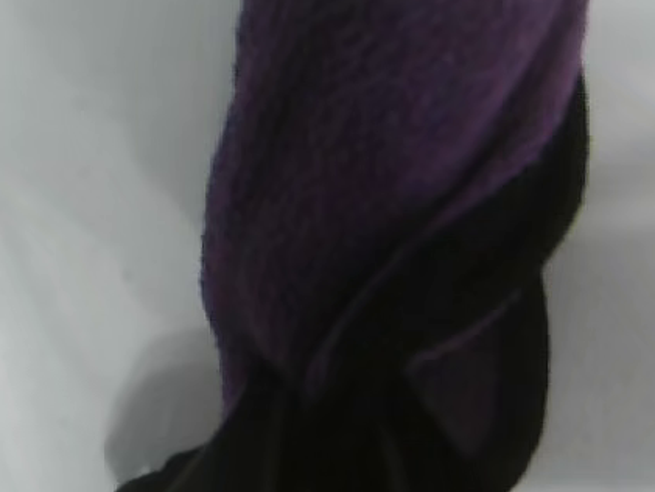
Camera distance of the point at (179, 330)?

14.7 centimeters

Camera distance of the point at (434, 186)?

10.4 centimeters

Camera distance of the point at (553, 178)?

11.0 centimeters

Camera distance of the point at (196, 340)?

14.6 centimeters

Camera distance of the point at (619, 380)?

12.2 centimeters

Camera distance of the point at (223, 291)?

11.5 centimeters

